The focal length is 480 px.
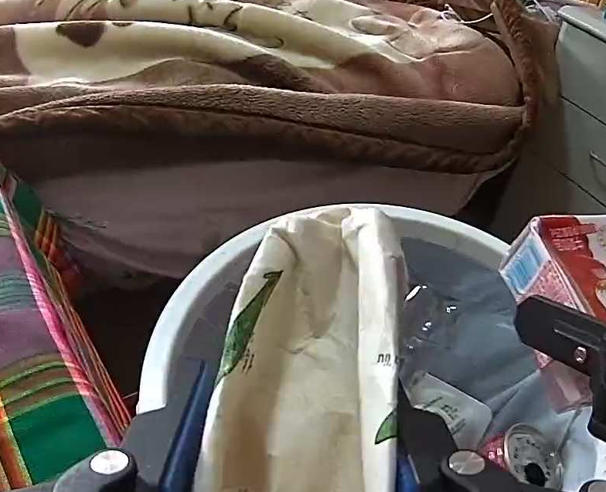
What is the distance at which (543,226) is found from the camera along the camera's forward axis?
169 millimetres

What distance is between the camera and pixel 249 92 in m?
0.48

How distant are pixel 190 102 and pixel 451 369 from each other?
33.9 centimetres

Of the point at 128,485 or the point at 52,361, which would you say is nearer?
the point at 128,485

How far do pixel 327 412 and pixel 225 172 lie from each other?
1.365ft

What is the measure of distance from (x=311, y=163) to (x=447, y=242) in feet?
0.89

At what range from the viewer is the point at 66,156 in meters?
0.40

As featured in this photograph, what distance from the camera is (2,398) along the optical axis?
0.17 metres

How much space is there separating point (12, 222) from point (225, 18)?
0.47 meters

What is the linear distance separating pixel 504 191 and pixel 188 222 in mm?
720

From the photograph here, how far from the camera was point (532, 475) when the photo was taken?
21.0cm

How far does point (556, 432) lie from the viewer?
0.759 feet

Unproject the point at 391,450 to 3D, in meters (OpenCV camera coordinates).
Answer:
(0.017, 0.040, 0.085)

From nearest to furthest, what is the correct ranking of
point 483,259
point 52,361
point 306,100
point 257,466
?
1. point 257,466
2. point 52,361
3. point 483,259
4. point 306,100

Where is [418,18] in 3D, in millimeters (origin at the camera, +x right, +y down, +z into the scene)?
(216, -419, 792)

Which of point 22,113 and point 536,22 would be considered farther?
point 536,22

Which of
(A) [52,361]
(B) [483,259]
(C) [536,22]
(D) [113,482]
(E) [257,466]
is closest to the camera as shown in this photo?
(D) [113,482]

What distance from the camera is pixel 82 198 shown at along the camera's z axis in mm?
421

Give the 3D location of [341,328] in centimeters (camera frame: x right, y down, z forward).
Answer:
(0.9, 1.9, 10.9)

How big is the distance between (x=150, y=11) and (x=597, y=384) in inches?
27.42

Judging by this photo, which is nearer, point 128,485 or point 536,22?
point 128,485

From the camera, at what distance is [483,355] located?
286 millimetres

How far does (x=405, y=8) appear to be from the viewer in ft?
2.71
